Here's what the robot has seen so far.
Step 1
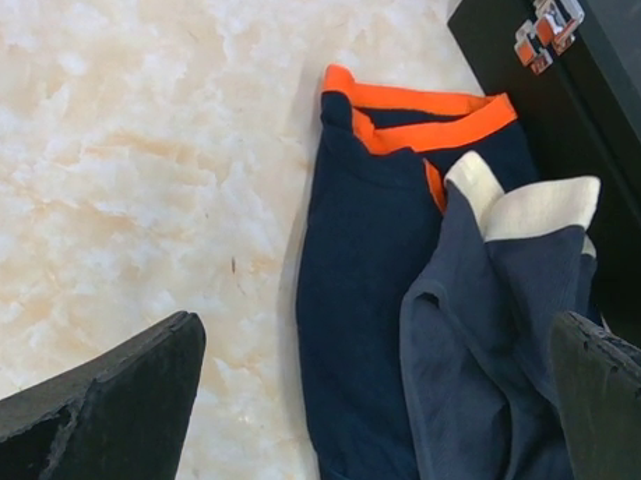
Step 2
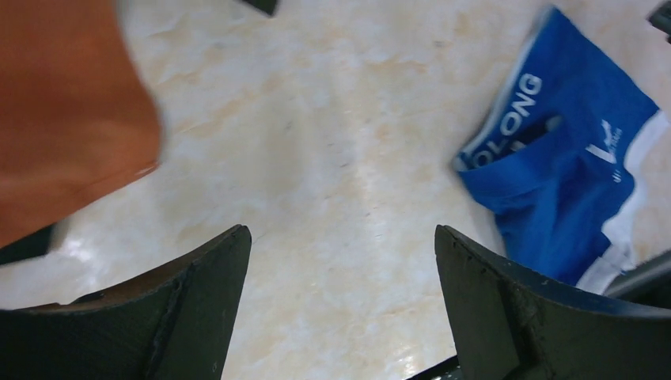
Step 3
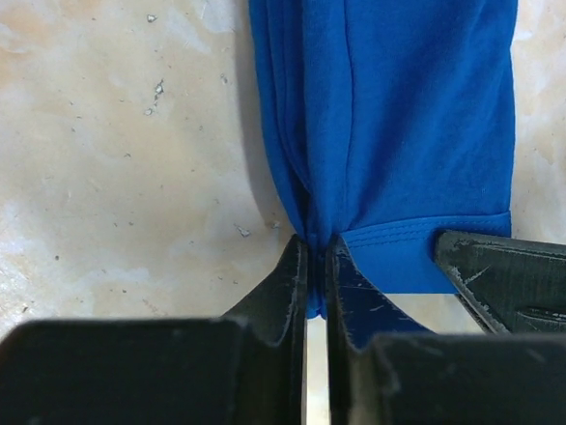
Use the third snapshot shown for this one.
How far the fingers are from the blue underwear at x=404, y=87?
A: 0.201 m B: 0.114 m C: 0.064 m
C
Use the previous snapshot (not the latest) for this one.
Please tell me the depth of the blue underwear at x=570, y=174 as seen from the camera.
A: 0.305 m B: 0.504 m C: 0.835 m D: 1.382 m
A
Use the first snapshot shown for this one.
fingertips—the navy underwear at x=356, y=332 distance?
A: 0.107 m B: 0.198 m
B
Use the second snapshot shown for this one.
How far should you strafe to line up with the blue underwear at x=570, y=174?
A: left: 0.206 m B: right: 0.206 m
B
